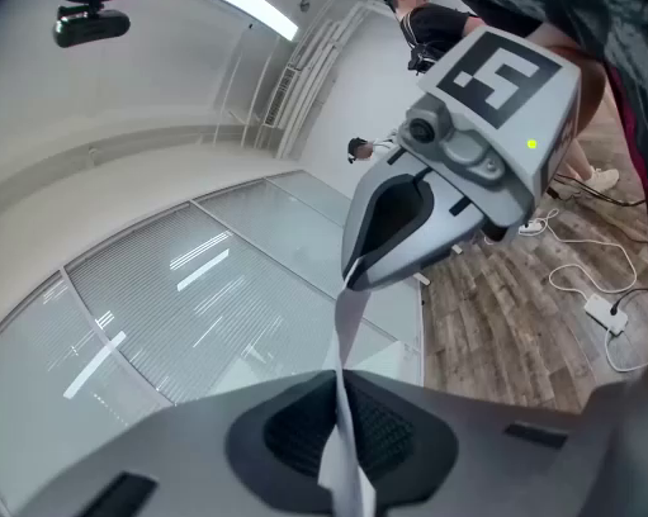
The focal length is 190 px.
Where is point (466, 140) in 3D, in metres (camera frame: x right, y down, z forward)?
(0.090, -0.080, 0.097)

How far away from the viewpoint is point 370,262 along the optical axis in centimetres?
13.8

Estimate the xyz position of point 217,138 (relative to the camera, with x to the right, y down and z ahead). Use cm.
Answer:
(-140.6, -160.3, 218.0)

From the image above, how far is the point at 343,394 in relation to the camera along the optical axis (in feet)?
0.272

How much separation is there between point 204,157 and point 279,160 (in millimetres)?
1168

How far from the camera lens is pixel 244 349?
759 mm

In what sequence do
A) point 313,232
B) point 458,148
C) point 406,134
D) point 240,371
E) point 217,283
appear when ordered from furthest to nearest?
point 313,232 → point 217,283 → point 240,371 → point 406,134 → point 458,148

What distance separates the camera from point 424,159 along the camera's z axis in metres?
0.122

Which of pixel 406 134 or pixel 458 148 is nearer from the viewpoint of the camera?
pixel 458 148

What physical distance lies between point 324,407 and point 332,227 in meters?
1.910

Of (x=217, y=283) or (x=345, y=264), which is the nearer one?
(x=345, y=264)

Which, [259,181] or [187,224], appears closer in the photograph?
[187,224]

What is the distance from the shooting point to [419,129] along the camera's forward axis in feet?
0.357

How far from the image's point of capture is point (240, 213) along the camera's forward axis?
1.424 meters

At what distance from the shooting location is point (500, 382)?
1.861 ft

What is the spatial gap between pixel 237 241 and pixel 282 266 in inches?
13.28

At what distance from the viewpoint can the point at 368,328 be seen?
1192mm

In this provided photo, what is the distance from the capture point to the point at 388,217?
0.156 metres

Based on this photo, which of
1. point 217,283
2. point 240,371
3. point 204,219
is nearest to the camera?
point 240,371

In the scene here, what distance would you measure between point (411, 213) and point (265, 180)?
2.198 meters

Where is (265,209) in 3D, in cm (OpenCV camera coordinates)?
(-50.4, -42.7, 162.1)

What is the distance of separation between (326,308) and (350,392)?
1096 millimetres

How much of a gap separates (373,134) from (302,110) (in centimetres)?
108.2
